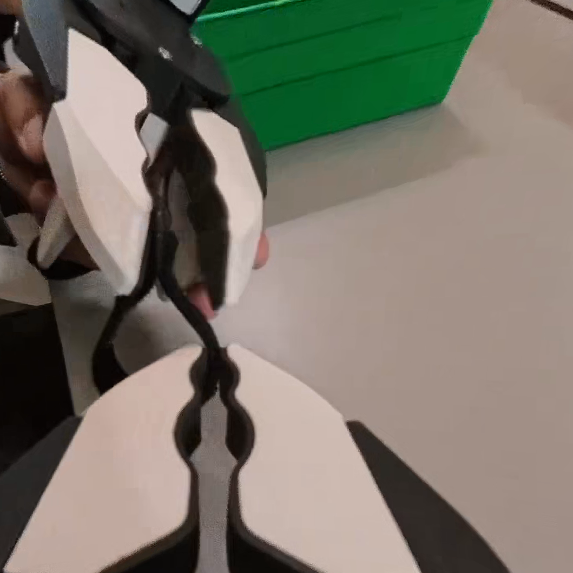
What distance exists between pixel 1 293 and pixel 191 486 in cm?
94.4

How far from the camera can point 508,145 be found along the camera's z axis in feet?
1.342

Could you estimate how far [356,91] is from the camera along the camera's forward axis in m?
0.391

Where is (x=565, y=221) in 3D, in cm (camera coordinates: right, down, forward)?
(18.2, -3.6, 34.6)

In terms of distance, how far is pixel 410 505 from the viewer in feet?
0.248

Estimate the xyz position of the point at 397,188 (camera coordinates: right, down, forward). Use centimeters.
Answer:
(7.7, -6.6, 36.3)

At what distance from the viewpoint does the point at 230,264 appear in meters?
0.133

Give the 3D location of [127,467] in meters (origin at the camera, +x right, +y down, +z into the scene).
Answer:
(-0.030, 0.034, 0.074)

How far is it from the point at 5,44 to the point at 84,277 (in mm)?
416

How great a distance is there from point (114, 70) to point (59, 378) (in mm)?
210

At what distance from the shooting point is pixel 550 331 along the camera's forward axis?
274 mm

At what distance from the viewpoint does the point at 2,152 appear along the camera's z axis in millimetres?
202

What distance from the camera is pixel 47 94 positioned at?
12.6 centimetres

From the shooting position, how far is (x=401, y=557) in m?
0.065

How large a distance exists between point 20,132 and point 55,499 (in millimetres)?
167

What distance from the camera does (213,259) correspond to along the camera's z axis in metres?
0.138
